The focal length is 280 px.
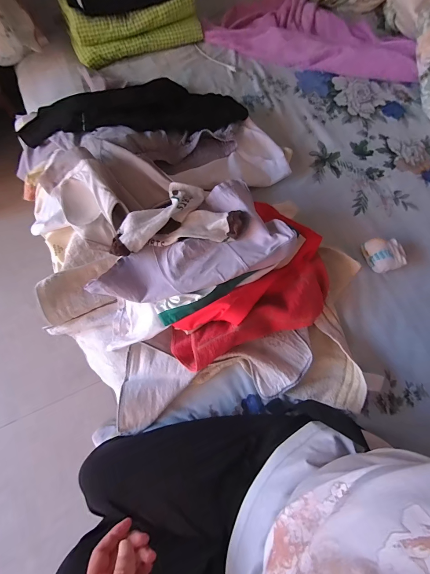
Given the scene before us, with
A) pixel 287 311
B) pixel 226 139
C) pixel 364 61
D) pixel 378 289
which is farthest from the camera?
pixel 364 61

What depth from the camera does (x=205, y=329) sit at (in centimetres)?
49.7

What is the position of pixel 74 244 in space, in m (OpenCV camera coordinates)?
(-0.274, -0.084, 0.541)

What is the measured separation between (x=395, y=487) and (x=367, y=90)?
926 millimetres

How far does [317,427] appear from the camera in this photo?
1.343ft

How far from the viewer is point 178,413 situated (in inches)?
20.36

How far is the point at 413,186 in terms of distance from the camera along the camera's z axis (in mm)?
657

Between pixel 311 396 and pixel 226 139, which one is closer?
pixel 311 396

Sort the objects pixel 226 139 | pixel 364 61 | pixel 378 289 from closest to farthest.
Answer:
pixel 378 289 < pixel 226 139 < pixel 364 61

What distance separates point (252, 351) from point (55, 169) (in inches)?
19.63

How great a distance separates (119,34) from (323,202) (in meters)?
0.714

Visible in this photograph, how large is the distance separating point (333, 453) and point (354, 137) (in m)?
0.724

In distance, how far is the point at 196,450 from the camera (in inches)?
19.15

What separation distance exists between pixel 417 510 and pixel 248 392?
1.165 ft

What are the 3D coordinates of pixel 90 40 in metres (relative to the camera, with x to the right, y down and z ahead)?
(-0.332, -0.658, 0.739)

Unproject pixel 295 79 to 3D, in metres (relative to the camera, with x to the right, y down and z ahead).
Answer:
(0.226, -0.586, 0.779)

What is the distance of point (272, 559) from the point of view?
0.273 meters

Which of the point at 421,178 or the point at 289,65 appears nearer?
the point at 421,178

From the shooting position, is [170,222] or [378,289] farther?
[378,289]

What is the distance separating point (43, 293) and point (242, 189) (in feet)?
1.396

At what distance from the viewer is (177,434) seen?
49.2 cm

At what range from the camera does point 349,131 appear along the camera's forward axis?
2.344ft

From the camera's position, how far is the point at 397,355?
1.749 ft
